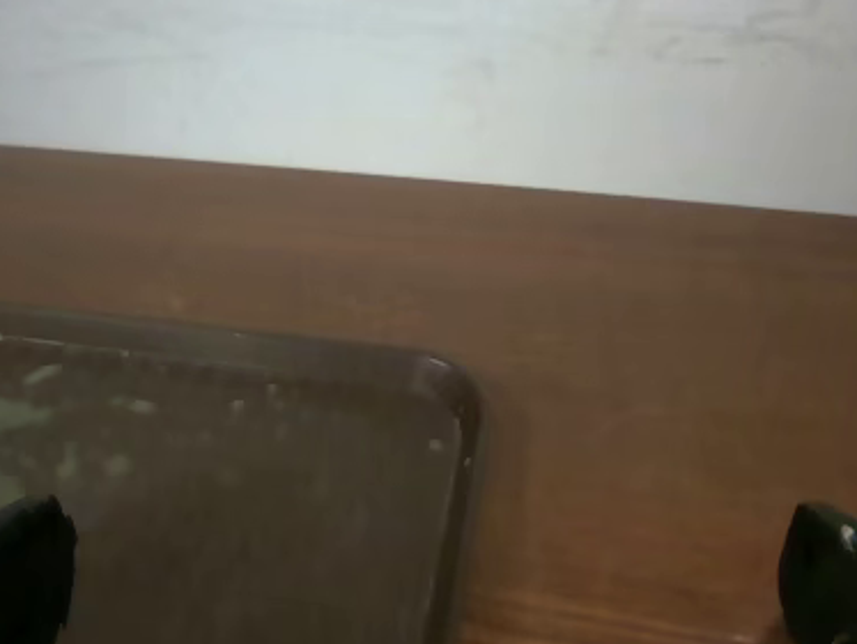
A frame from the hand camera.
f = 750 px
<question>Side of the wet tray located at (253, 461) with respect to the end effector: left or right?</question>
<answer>Left</answer>
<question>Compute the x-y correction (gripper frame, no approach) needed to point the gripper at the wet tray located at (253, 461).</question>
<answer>79 millimeters left and 154 millimeters down</answer>
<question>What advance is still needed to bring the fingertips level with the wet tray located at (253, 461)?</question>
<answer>201 millimeters</answer>
